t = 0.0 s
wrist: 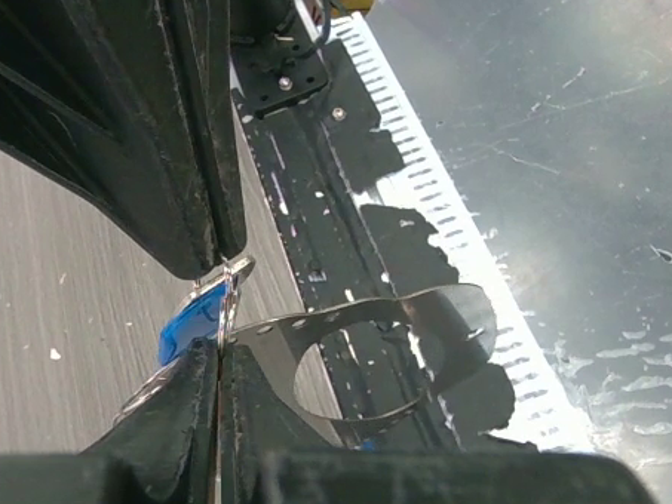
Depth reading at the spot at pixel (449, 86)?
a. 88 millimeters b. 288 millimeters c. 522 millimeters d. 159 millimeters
c
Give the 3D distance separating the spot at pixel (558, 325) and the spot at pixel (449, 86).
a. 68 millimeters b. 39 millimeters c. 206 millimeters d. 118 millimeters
c
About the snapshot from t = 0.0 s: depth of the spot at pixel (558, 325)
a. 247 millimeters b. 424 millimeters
b
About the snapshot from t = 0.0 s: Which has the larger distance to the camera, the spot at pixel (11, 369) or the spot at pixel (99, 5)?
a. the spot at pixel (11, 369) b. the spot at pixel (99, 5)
a
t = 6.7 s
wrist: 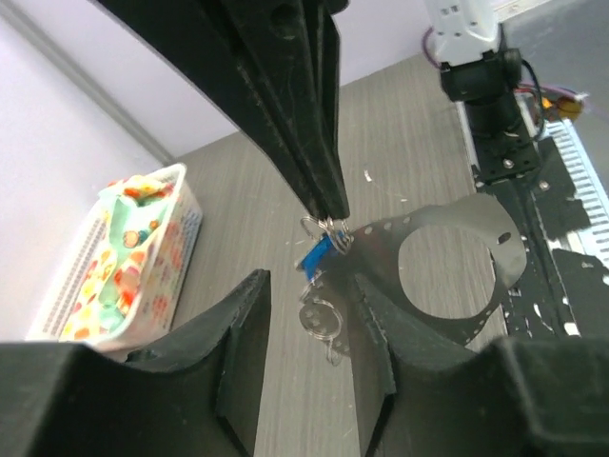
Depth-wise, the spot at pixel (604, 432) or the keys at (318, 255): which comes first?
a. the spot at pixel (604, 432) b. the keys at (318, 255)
a
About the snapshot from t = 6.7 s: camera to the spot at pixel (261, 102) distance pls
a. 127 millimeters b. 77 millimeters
a
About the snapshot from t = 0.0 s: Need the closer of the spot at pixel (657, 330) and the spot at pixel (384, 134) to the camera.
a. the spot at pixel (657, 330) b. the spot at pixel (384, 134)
a
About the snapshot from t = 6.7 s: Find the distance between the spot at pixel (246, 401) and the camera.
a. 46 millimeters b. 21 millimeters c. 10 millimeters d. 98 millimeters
d
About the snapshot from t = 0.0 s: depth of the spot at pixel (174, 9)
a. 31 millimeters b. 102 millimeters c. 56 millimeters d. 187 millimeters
b
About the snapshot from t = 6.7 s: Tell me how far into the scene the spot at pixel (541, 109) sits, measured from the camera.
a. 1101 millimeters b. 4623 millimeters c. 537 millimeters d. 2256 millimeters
c
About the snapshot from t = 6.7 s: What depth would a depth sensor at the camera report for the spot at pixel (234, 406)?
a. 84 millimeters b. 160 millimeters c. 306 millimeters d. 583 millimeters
a
